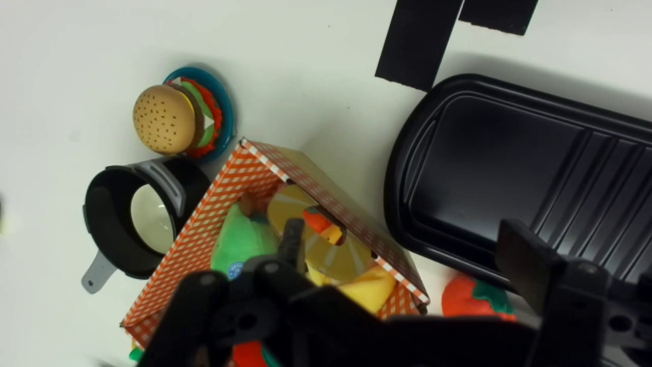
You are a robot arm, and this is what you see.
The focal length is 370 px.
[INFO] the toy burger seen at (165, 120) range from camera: 337 mm
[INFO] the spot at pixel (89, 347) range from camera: 591 mm
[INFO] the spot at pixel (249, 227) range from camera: 317 mm
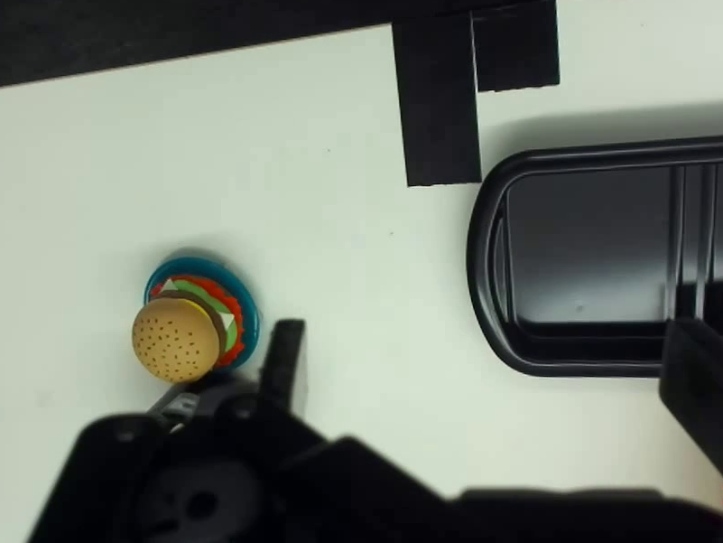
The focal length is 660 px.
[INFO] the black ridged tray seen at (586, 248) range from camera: 441 mm
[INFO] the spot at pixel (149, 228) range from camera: 518 mm
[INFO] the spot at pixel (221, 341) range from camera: 482 mm
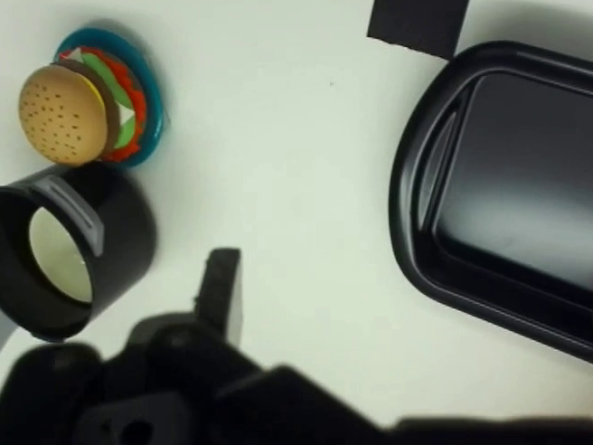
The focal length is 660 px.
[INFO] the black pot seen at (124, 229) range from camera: 458 mm
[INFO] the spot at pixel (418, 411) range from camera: 466 mm
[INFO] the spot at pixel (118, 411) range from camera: 112 mm
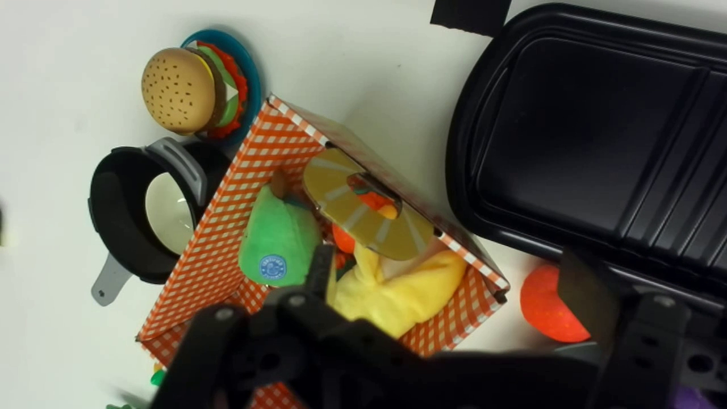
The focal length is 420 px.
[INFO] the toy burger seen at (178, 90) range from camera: 313 mm
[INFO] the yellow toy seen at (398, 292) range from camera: 274 mm
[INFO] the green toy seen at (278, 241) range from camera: 294 mm
